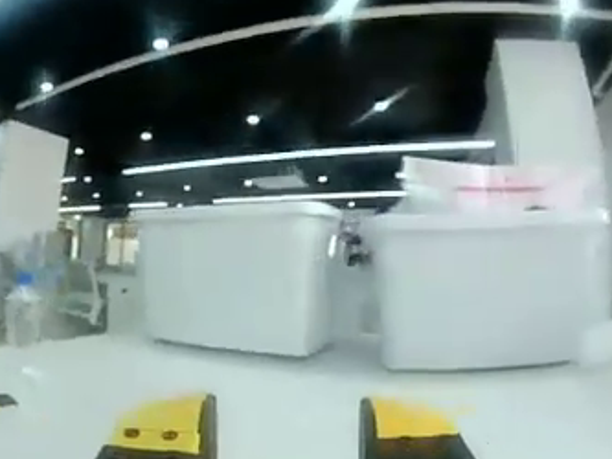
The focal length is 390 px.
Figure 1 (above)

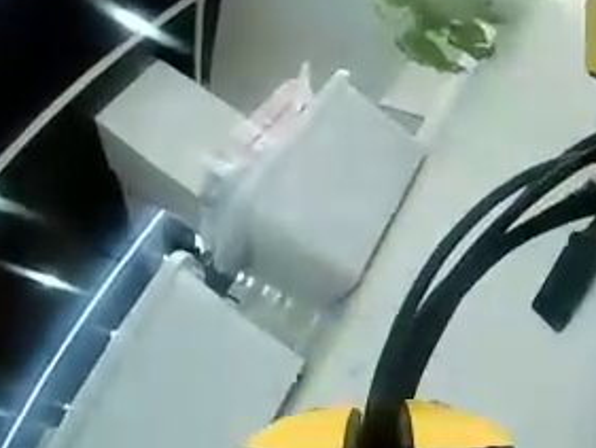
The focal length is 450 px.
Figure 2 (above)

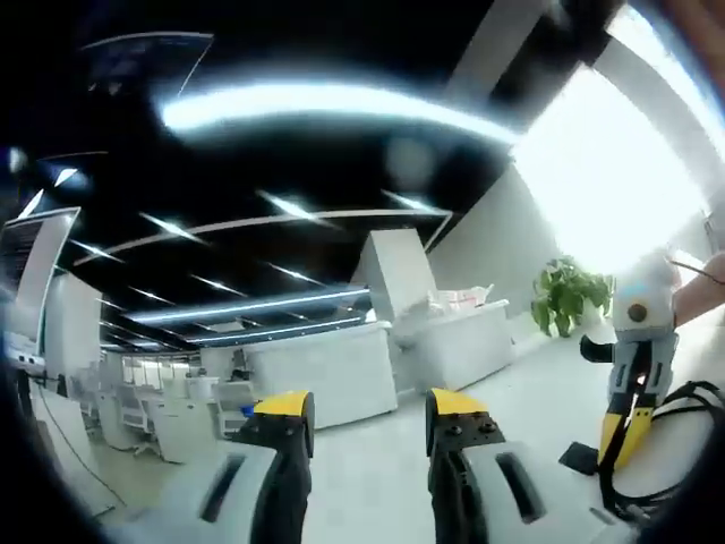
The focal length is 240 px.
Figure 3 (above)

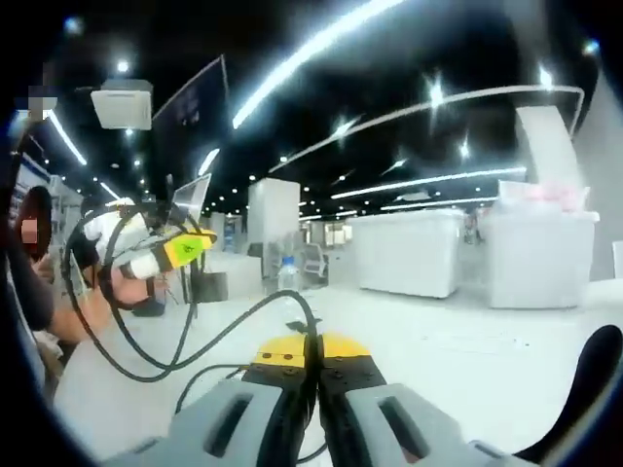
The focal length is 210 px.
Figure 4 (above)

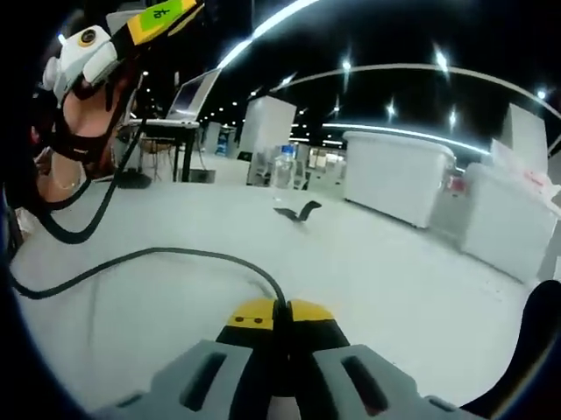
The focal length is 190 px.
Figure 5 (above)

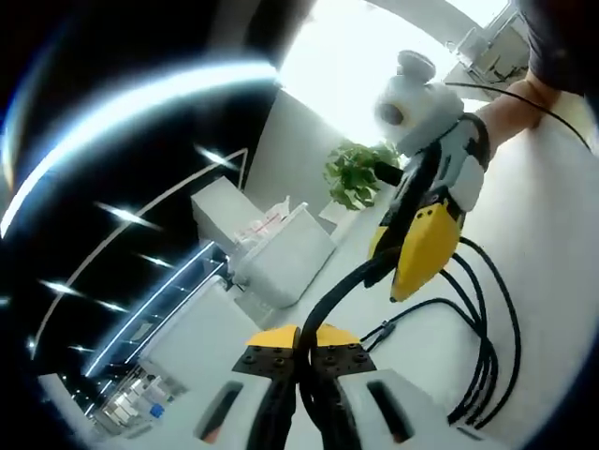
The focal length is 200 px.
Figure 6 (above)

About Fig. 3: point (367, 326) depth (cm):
66.4
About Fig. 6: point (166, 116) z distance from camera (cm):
153.2
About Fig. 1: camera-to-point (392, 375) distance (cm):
56.6
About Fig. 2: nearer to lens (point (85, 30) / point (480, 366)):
point (480, 366)
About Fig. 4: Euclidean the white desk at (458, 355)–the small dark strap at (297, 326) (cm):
32.2
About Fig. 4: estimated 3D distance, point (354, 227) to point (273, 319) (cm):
45.5
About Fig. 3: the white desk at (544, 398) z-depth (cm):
30.8
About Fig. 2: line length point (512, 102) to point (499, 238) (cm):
43.0
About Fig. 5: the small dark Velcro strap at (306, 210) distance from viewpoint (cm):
31.5
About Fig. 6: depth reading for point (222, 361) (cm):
49.3
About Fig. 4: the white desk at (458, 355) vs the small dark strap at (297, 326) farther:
small dark strap
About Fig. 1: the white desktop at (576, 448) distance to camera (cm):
23.8
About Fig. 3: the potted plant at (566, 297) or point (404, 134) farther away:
point (404, 134)
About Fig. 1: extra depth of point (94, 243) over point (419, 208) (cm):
394.8
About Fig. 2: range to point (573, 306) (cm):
16.8
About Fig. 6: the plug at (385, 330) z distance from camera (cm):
20.1
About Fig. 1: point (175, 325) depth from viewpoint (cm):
73.8
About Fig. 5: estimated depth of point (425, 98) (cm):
233.3
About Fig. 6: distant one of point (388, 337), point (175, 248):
point (175, 248)
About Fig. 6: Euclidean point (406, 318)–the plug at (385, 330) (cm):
3.0
